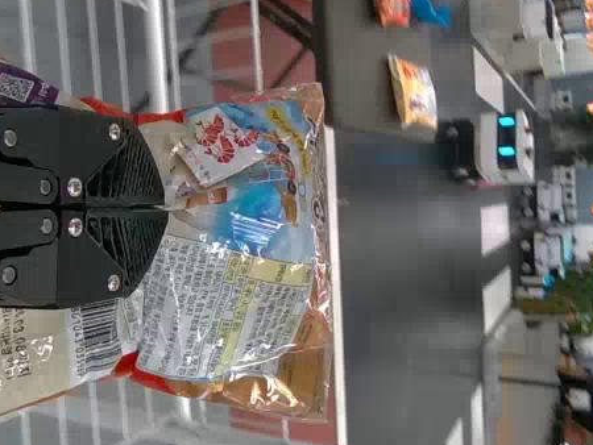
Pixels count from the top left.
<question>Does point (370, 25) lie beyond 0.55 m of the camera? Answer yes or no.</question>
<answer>yes</answer>
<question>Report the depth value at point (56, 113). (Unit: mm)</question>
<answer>125 mm</answer>
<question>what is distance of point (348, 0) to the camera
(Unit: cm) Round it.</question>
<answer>114 cm</answer>
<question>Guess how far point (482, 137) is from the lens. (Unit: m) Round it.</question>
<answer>4.46 m</answer>
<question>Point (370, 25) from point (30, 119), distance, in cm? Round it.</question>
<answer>122 cm</answer>
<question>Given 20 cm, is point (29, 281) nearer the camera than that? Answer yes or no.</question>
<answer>yes</answer>
